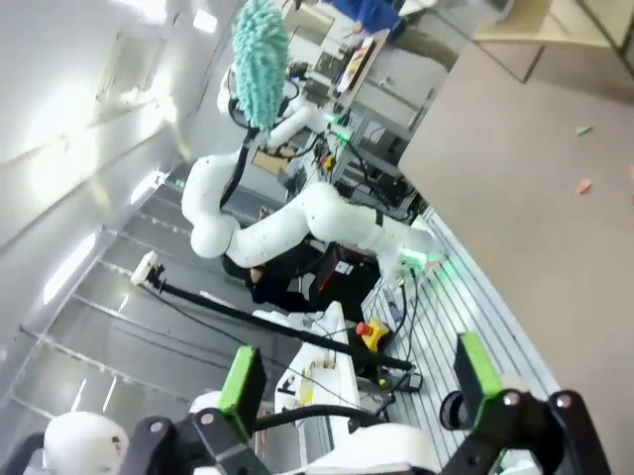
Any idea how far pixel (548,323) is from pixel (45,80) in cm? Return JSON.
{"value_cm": 258.1}
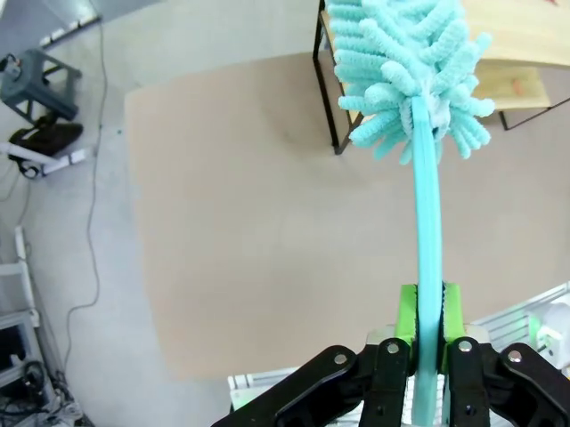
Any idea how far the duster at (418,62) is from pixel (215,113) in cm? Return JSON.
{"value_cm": 53.3}
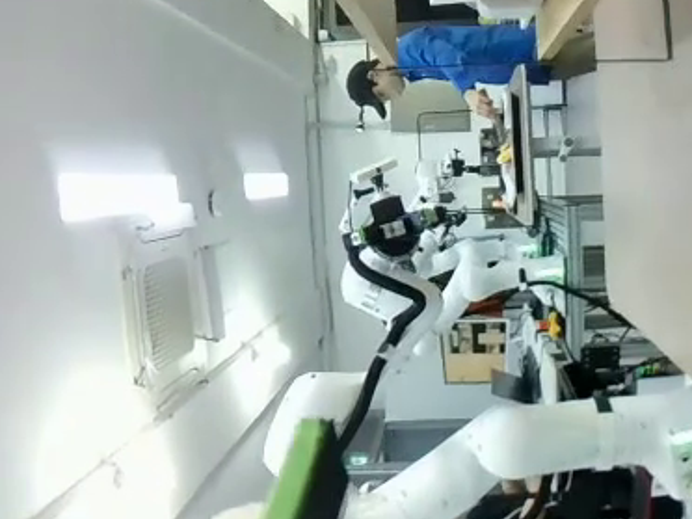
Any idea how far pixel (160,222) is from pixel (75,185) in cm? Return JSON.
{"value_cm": 72.7}
